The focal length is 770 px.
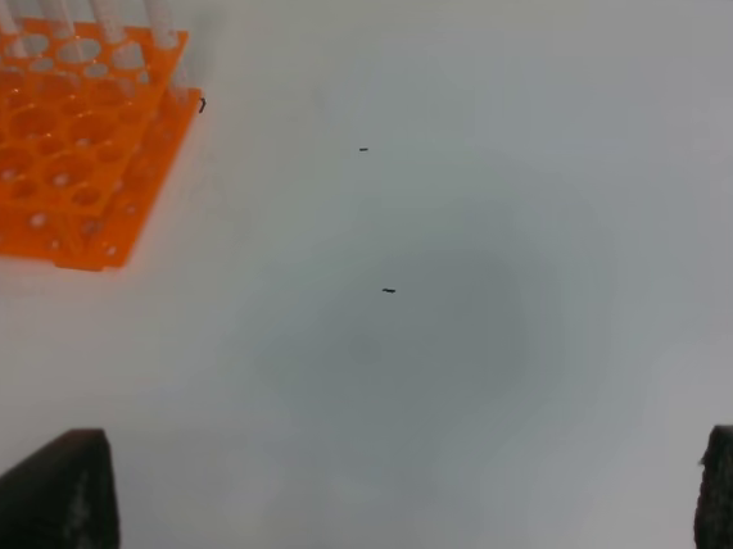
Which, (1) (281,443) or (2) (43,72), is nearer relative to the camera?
(1) (281,443)

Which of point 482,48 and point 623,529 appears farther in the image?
point 482,48

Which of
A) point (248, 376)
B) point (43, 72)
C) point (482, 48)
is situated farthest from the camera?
point (482, 48)

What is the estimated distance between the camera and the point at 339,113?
1.930 feet

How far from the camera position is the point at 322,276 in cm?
48.6

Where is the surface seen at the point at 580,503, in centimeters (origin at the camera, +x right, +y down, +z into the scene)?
(10.6, 11.4, 38.3)

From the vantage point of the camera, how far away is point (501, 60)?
0.621 meters

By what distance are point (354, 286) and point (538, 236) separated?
124 millimetres

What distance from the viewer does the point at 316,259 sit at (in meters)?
0.495

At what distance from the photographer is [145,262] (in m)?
0.501

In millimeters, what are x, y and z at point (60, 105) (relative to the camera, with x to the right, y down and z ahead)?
(-196, -108, 506)

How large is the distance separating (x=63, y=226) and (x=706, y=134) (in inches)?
17.17

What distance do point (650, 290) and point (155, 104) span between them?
0.335m

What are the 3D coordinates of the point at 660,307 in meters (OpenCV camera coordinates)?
(0.174, 0.019, 0.458)

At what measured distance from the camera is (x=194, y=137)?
1.896 ft

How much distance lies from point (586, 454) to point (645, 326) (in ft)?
0.307

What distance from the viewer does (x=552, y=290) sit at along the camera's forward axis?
0.469 m

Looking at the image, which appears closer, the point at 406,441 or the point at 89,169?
the point at 406,441

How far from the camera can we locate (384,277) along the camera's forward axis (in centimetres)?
48.3

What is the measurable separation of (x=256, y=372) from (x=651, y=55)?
40.5 cm

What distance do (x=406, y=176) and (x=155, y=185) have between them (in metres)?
0.171

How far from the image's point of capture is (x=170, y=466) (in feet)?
1.336

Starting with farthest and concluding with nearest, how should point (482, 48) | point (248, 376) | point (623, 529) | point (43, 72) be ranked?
point (482, 48)
point (43, 72)
point (248, 376)
point (623, 529)
